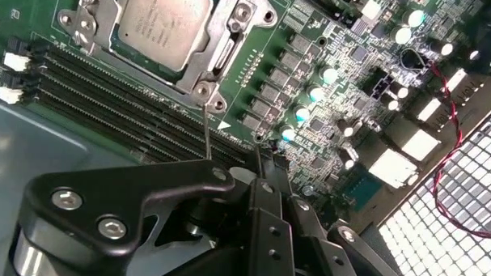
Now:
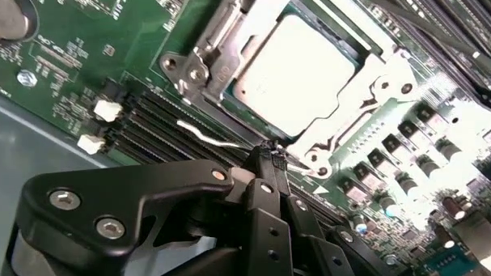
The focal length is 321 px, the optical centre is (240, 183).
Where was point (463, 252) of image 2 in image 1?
[369, 174]
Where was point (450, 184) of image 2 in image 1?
[339, 106]
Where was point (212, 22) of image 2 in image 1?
out of view
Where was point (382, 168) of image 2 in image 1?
[266, 94]
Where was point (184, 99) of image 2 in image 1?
[82, 50]
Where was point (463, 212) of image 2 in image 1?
[350, 128]
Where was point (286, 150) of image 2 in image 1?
[176, 86]
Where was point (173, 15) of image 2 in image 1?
out of view
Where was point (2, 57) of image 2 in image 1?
out of view
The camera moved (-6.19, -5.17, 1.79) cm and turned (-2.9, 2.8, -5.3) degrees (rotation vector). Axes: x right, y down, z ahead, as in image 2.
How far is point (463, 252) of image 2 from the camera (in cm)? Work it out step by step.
In image 1: (369, 174)
Lens distortion: small
With the camera's turn undone = (369, 174) rotated by (2.9, -2.8, 5.3) degrees = (352, 169)
Shift in x = 352 - 463 = -111 px
Pixels from centre = 352 - 240 = 112 px
Depth = (focal length * move right - pixels from centre * move ahead) / shift = (321 * (-6.19) - 112 * 1.79) / (-111) = (-1986.99 - 200.48) / (-111) = -2187.47 / (-111) = 19.7 cm
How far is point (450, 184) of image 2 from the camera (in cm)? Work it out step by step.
In image 1: (339, 106)
Lens distortion: small
With the camera's turn undone = (339, 106) rotated by (2.9, -2.8, 5.3) degrees = (331, 99)
Shift in x = 331 - 450 = -119 px
Pixels from centre = 331 - 240 = 91 px
Depth = (focal length * move right - pixels from centre * move ahead) / shift = (321 * (-6.19) - 91 * 1.79) / (-119) = (-1986.99 - 162.89) / (-119) = -2149.88 / (-119) = 18.1 cm
